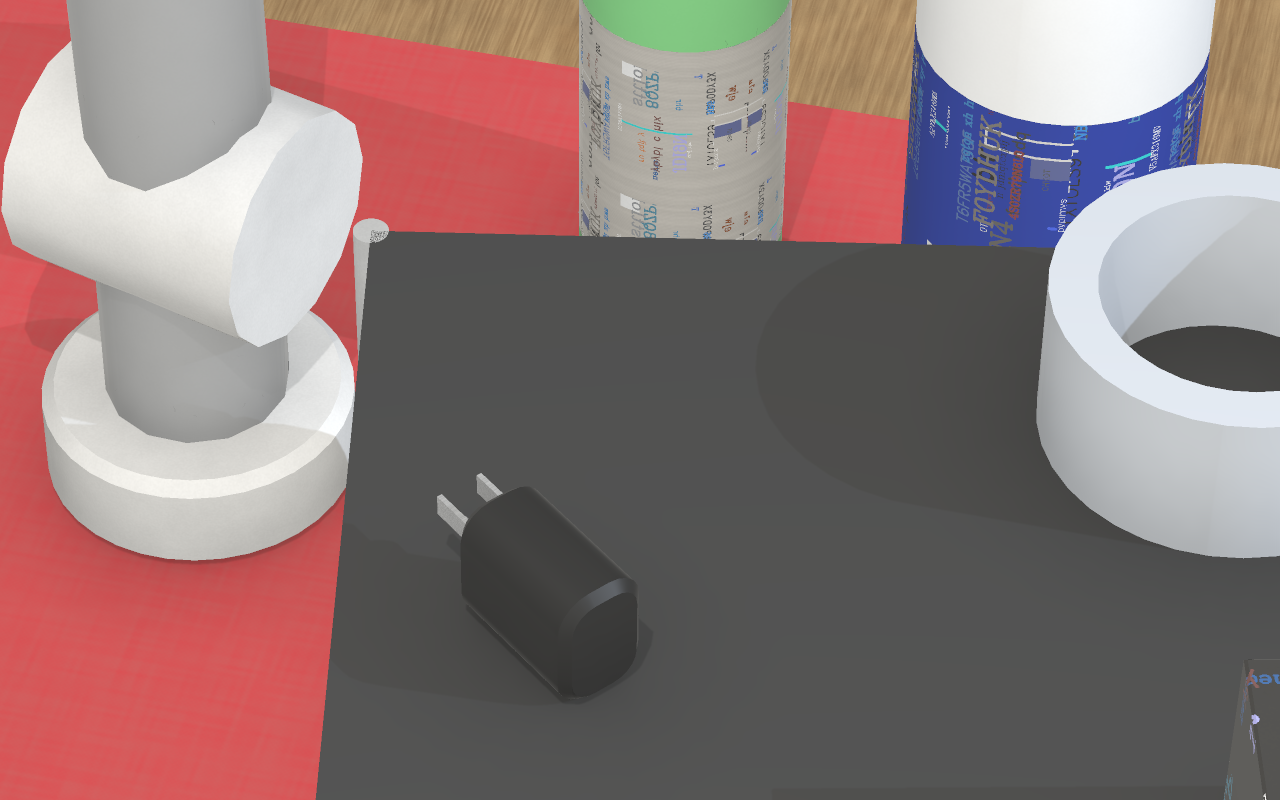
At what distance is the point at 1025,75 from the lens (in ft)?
4.63

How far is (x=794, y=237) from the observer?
63.59 inches

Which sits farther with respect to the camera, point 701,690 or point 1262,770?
point 701,690

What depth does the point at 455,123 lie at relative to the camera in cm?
165.5

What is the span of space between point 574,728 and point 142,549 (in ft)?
0.99

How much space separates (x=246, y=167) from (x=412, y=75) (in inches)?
10.45

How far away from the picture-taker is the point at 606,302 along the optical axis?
1346mm

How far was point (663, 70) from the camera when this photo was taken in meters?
1.51

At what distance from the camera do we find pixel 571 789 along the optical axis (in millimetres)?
1218

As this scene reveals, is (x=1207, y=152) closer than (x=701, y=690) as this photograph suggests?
No

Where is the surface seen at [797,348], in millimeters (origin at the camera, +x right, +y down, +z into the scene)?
(43, -14, 1333)

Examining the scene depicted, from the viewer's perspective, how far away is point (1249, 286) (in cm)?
133.0

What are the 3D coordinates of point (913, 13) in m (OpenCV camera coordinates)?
(0.162, -0.229, 2.877)

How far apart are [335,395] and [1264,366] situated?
1.049 ft

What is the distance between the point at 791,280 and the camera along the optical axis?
1.35 meters

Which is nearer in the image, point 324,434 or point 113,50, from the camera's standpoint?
point 113,50

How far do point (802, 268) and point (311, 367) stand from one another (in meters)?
0.22
